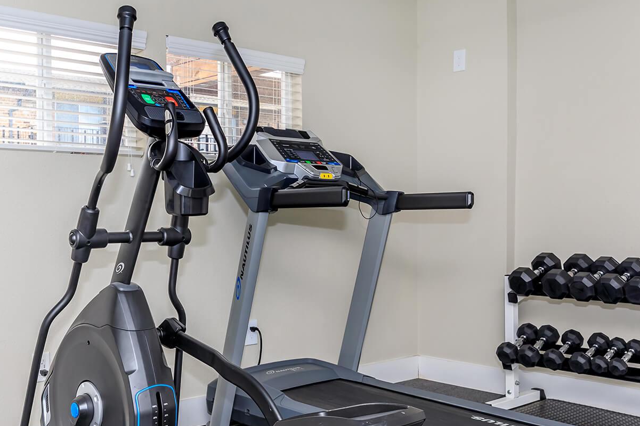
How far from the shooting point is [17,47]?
3.13m

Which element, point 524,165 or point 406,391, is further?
point 524,165

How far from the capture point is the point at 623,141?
395cm

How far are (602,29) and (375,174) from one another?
4.86 feet

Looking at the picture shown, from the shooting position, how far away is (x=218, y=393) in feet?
10.6

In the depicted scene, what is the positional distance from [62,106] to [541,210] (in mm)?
2701

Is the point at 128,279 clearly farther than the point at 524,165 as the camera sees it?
No

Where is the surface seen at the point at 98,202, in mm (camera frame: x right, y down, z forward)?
(-1009, -45, 3275)

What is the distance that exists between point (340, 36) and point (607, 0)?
1.46 meters

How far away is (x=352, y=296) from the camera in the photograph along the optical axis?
4.00 metres

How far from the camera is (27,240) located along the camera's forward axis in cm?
311

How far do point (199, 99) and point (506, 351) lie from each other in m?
2.09

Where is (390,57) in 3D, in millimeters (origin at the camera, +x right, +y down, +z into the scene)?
(441, -967, 4662)

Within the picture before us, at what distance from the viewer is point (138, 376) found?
2.35 meters

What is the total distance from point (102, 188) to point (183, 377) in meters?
1.04

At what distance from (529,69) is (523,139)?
0.41 m

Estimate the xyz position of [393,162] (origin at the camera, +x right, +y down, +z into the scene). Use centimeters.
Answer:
(46, -31, 466)

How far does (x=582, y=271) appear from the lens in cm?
369

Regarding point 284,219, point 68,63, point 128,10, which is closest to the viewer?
point 128,10

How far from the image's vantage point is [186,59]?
3.72m

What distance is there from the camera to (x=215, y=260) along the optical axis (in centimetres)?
374

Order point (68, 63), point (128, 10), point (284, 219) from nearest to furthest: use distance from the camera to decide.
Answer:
point (128, 10)
point (68, 63)
point (284, 219)
